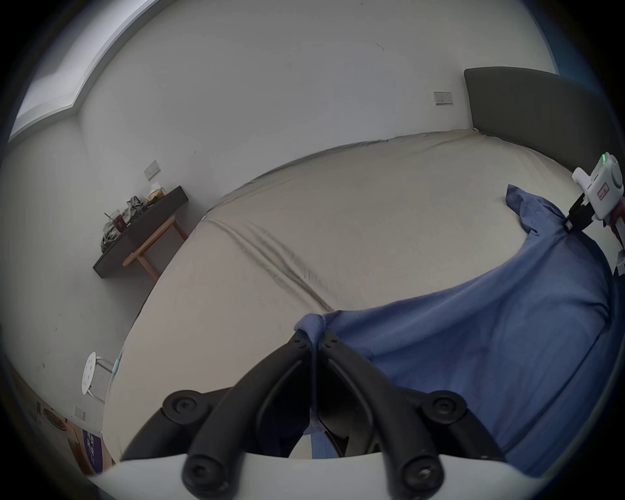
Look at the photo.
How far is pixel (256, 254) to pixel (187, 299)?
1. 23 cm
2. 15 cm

1

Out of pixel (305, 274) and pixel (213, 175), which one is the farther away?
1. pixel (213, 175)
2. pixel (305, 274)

1

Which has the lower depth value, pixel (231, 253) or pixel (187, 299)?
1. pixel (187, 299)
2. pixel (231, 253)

1

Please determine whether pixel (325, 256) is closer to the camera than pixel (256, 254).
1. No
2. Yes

2

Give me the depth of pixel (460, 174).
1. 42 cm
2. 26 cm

1

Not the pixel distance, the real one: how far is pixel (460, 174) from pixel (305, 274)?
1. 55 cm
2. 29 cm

1

